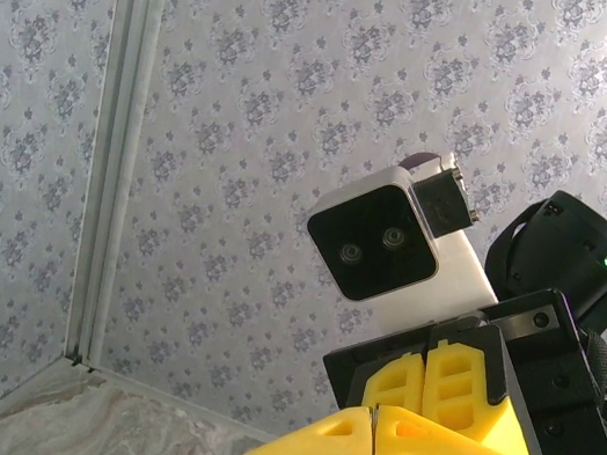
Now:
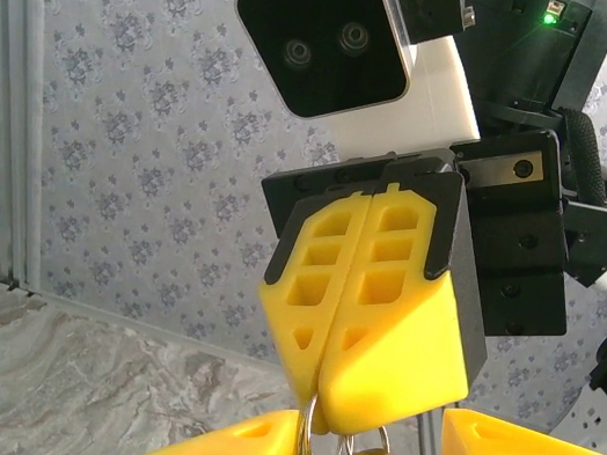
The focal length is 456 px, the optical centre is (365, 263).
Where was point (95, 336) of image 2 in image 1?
[148, 415]
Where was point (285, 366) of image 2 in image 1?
moved
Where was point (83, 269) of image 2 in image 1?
[142, 347]
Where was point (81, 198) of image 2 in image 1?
[149, 281]
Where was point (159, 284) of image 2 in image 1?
[211, 365]
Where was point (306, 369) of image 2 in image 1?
moved
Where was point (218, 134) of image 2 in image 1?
[280, 226]
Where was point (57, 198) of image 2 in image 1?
[128, 280]
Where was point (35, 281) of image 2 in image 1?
[95, 358]
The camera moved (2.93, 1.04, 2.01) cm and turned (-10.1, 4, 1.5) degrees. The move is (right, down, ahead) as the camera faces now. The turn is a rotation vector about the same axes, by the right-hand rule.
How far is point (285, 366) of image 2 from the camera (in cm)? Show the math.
Match in image 1: it moved, so can't triangulate
Depth by eye ≈ 10.4 cm
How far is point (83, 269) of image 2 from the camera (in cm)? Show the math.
Match in image 1: (142, 347)
Lens distortion: small
With the camera's turn undone = (142, 347) rotated by (10.1, -4, -1.5) degrees = (107, 274)
Shift in x = 107 − 83 = 24 px
Pixels from centre = 107 − 365 = -258 px
Depth = (focal length × move right − pixels from centre × move ahead) / shift = (456 × 2.93 − (-258) × 2.01) / 24 = (1336.08 − (-518.58)) / 24 = 1854.66 / 24 = 77.3 cm
